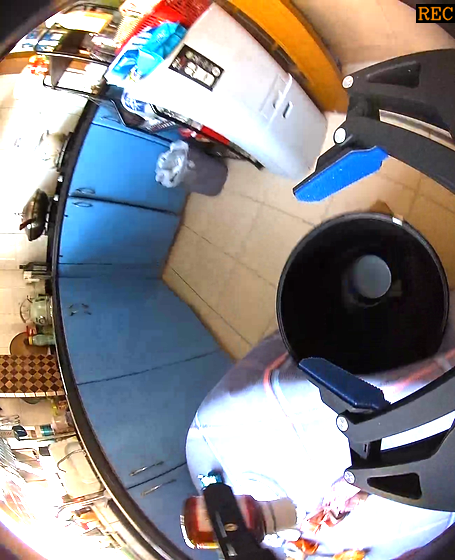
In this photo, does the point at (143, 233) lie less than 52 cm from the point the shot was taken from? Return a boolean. false
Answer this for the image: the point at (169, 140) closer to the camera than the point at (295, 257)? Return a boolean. false
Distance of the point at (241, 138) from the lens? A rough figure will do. ~59 cm
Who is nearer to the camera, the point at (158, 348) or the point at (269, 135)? the point at (269, 135)
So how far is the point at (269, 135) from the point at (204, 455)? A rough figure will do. ~84 cm
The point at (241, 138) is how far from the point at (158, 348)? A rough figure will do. ~87 cm
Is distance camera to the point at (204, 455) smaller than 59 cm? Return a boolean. true
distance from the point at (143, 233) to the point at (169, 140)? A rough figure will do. ~56 cm
